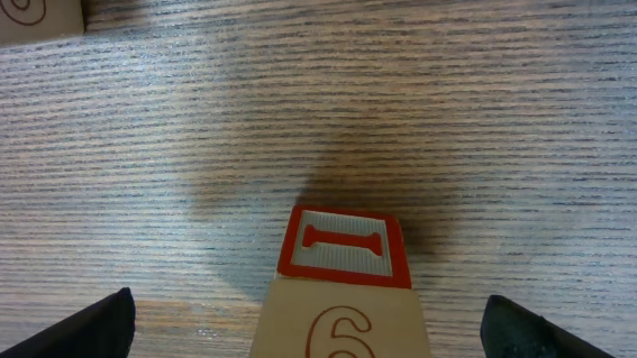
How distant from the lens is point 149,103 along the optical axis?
3.75 inches

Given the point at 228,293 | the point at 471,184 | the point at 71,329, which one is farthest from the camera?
the point at 228,293

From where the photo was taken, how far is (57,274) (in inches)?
5.05

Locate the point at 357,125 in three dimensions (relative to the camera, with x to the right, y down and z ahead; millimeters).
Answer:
(10, -14, 93)

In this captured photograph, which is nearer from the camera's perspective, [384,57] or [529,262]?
[384,57]

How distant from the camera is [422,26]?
0.267ft

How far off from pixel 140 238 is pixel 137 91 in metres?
0.049

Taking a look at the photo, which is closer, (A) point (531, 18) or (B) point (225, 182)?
(A) point (531, 18)

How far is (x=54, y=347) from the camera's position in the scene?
0.213 feet

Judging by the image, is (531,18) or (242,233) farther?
(242,233)

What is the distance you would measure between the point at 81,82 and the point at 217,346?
0.103 meters

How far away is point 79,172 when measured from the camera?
0.107 metres

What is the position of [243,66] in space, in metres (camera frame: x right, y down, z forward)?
(-0.018, -0.028, 0.089)

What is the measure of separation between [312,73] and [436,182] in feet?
0.143

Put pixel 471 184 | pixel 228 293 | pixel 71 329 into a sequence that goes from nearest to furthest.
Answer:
pixel 71 329
pixel 471 184
pixel 228 293

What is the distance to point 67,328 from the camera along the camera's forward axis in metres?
0.070

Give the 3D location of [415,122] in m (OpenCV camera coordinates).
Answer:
(0.024, -0.014, 0.092)

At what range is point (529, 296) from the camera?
0.114 m

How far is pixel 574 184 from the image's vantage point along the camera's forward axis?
0.314 feet

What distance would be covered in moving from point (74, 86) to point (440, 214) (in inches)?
4.17

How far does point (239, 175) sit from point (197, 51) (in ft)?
0.114

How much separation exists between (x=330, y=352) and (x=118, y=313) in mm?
56

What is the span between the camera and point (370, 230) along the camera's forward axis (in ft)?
0.309
